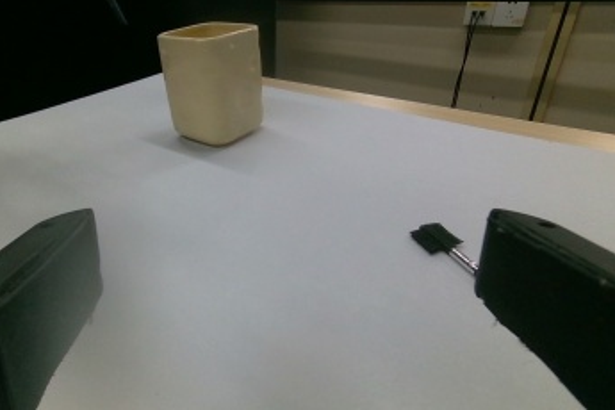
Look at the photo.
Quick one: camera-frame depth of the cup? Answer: Roughly 35.2 cm
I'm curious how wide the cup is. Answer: Roughly 9.8 cm
